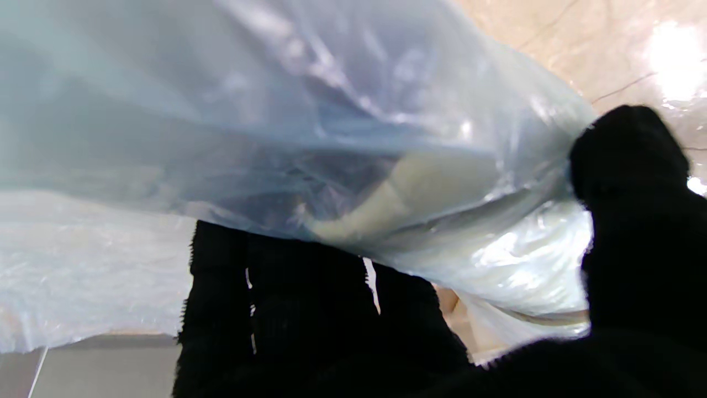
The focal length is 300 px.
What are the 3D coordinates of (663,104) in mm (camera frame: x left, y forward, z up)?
(-171, 162, 51)

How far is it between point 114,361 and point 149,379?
0.045 metres

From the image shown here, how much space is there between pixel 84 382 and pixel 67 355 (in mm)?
36

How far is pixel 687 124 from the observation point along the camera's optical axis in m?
0.181

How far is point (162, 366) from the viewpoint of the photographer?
376mm

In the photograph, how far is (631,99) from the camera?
0.155 m

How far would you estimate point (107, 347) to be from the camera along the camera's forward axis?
355mm

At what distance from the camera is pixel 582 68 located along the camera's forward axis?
13.3 centimetres

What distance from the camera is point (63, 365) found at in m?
0.324

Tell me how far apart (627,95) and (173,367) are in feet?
1.685

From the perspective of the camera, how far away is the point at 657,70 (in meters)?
0.141

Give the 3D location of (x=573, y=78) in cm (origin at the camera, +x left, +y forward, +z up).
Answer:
(-10.1, 13.7, 5.5)

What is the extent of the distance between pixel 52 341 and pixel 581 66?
51.1cm

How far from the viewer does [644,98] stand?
155 millimetres

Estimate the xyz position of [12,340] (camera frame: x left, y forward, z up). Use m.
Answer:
(0.342, 0.295, -0.143)

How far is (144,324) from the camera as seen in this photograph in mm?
352
